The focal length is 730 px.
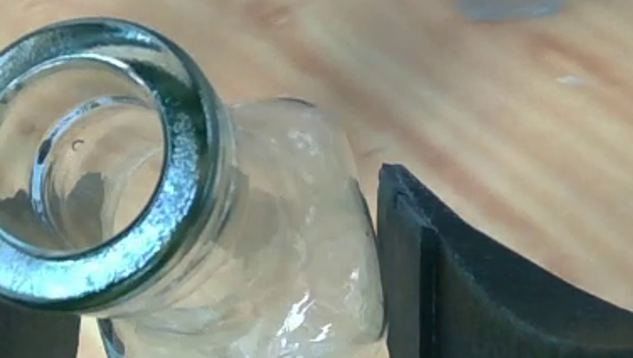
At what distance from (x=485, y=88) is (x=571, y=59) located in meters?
0.051

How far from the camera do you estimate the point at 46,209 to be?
8.6cm

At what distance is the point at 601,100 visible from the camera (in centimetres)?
41.8

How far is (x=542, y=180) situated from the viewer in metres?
0.416

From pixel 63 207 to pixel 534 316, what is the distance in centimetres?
5.6

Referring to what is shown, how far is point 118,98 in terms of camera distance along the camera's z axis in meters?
0.087

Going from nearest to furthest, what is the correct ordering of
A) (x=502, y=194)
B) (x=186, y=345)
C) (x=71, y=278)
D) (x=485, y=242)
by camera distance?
(x=71, y=278) < (x=485, y=242) < (x=186, y=345) < (x=502, y=194)

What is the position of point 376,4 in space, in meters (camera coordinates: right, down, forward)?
(0.037, -0.111, 0.451)

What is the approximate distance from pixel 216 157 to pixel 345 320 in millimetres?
63

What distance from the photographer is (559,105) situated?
1.382ft

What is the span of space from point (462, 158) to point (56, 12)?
295 mm

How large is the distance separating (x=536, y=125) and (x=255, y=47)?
177 mm

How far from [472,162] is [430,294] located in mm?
337

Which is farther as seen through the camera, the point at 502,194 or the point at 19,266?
the point at 502,194

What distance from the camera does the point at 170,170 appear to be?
0.077 meters

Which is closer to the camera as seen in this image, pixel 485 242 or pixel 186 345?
pixel 485 242

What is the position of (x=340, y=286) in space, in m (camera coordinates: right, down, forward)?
(0.004, 0.019, 0.132)

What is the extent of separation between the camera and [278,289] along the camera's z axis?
0.414 ft

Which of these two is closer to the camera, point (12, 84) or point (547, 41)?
point (12, 84)

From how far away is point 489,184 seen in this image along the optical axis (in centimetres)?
42.1

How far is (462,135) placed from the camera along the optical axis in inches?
16.85

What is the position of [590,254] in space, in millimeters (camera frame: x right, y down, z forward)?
(146, 39, 405)

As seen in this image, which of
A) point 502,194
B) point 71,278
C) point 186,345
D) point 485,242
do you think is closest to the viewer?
point 71,278
